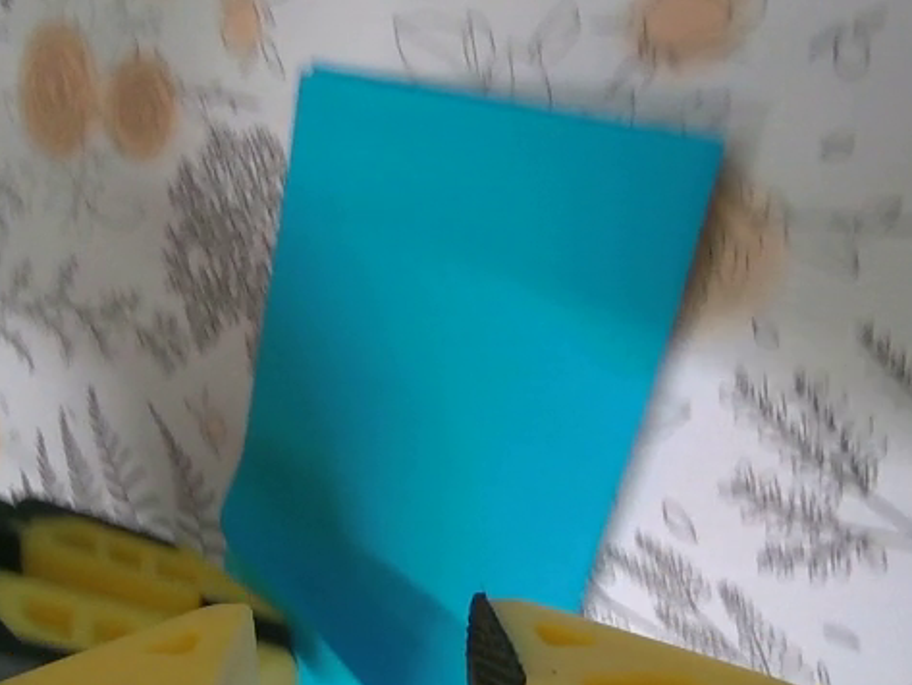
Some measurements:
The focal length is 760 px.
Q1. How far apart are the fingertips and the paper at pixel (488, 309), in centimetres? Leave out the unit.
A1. 8

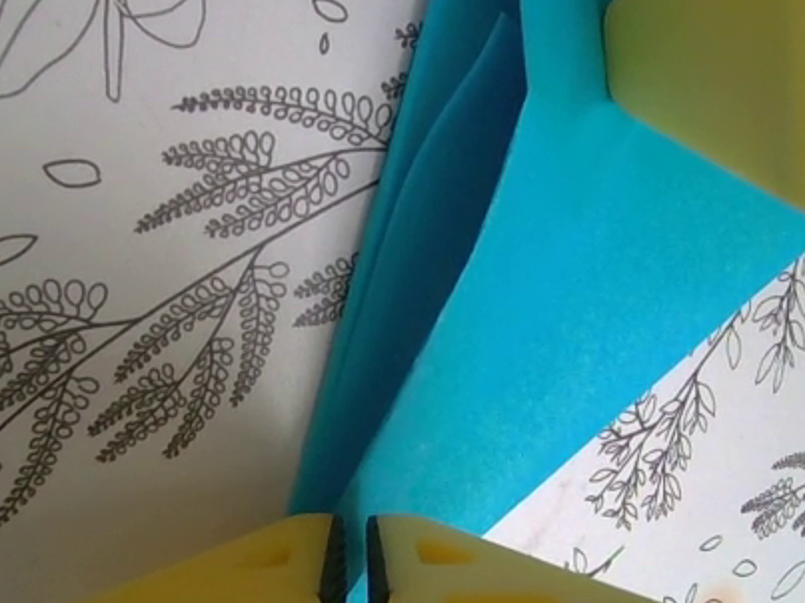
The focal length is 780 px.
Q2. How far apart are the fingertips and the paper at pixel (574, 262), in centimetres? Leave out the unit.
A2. 5

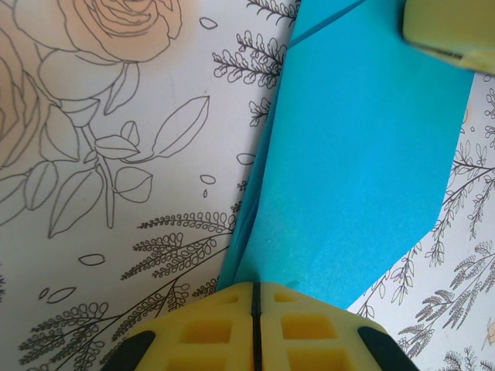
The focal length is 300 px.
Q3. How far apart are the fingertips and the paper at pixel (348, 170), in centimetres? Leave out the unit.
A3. 5

